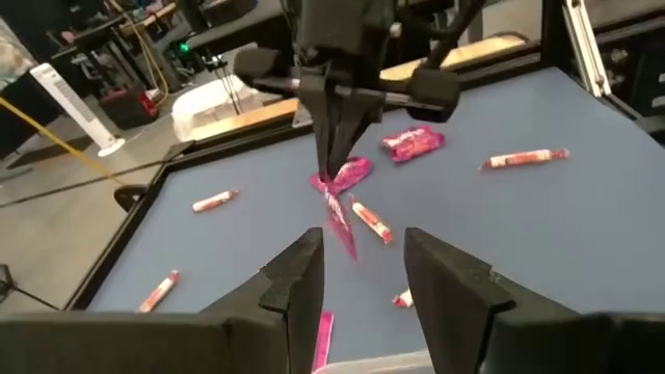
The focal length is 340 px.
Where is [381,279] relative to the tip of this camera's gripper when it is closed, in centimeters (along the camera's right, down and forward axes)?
(3.7, 7.2, 23.2)

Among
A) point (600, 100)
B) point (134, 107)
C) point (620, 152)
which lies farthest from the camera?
point (134, 107)

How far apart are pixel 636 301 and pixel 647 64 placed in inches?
17.83

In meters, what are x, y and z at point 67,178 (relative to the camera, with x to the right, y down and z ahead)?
(-2.776, -0.125, 3.452)

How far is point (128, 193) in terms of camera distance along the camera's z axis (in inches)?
24.77

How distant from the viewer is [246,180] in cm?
57.0

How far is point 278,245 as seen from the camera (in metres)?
0.428

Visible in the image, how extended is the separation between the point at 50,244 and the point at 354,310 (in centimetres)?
305.6

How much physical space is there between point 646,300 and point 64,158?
506.4 centimetres

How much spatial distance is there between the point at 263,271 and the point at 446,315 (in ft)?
0.144

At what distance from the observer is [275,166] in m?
0.572

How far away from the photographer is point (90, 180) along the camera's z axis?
3142mm

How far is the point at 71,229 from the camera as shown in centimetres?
256.1

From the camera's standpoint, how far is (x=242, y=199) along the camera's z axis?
20.85 inches

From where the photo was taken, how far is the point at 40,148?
4.144 meters

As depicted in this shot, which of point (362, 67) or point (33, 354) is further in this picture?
point (362, 67)

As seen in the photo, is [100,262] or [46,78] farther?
[46,78]

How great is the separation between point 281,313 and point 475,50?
28.04 inches

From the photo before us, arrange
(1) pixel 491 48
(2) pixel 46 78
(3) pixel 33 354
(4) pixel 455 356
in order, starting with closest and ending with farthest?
1. (3) pixel 33 354
2. (4) pixel 455 356
3. (1) pixel 491 48
4. (2) pixel 46 78

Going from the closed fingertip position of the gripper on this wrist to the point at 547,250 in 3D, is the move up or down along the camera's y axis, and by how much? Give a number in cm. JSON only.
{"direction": "down", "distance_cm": 3.7}

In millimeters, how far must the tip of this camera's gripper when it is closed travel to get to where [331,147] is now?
182

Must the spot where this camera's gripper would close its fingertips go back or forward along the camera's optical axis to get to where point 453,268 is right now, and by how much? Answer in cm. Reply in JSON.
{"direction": "back", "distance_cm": 3.3}

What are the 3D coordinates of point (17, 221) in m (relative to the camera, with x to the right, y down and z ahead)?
(-2.866, 0.285, 3.007)

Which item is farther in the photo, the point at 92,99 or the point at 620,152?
the point at 92,99

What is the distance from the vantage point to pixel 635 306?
25.2 cm

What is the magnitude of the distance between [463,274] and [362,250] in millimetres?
309

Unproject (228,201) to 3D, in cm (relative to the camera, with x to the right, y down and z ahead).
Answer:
(-17.2, 1.7, 54.3)
